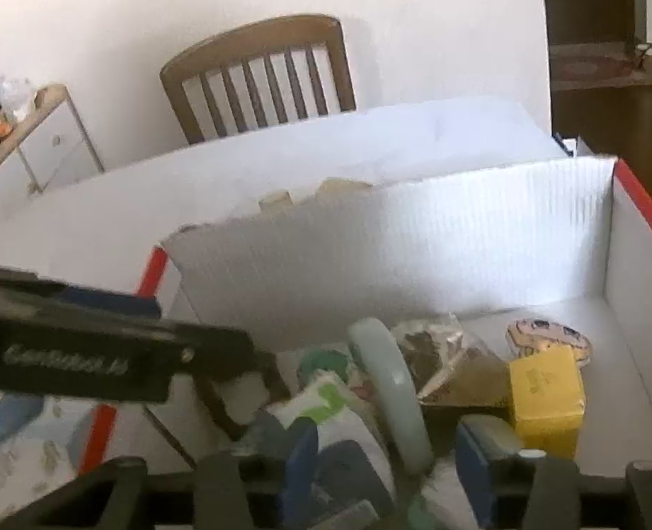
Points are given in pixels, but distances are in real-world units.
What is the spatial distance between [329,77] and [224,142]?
0.65 metres

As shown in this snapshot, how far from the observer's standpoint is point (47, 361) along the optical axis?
12.5 centimetres

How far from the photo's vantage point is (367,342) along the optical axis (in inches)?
8.96

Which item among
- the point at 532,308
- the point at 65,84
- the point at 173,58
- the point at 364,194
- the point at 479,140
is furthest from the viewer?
the point at 65,84

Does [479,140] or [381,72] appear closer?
[479,140]

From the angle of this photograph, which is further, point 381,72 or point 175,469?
point 381,72

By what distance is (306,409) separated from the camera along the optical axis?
0.713 ft

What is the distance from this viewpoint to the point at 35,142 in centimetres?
115.8

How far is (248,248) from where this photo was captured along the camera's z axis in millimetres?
319

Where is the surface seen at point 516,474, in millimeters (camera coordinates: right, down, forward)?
(36, 40, 90)

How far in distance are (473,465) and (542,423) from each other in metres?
0.12

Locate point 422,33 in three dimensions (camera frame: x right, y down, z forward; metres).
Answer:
(0.229, -0.594, 1.242)

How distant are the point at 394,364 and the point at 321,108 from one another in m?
1.15

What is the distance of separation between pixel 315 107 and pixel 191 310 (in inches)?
42.30

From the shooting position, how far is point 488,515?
0.294ft

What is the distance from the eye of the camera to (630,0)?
237.5 cm

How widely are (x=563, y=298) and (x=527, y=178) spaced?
102 millimetres

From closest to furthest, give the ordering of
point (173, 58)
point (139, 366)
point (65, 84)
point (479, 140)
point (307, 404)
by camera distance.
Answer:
point (139, 366), point (307, 404), point (479, 140), point (173, 58), point (65, 84)

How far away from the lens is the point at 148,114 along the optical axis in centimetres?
137.8

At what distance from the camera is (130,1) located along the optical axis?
117.7 cm

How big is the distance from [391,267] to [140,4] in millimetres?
1215

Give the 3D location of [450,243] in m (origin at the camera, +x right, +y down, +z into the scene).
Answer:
(0.075, -0.013, 0.315)

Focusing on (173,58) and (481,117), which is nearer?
(481,117)
